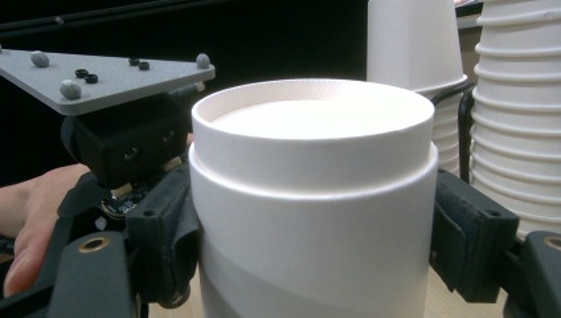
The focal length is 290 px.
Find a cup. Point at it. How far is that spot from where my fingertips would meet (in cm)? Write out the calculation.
Where the fingertips would meet: pixel (302, 175), depth ≈ 11.2 cm
Cup: pixel (316, 235), depth ≈ 5.7 cm
Ahead = object depth - fingertip depth = 5.7 - 11.2 = -5.5 cm
Right of the fingertips ≈ -0.2 cm
Down from the fingertips ≈ 0.8 cm
Distance = sqrt(ahead^2 + right^2 + down^2) = sqrt((-5.5)^2 + (-0.2)^2 + 0.8^2) = 5.6 cm
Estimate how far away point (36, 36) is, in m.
0.899
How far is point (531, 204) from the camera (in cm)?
17.9
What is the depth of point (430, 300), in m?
0.207
